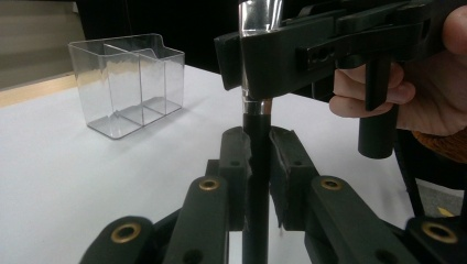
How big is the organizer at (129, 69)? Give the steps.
Physical size ≈ 13.0 cm
Edges: (79, 91), (183, 80)
Apparent size = √((183 − 79)² + (91 − 80)²) = 105 px
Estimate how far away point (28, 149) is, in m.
0.249
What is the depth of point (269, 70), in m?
0.078
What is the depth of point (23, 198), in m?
0.198
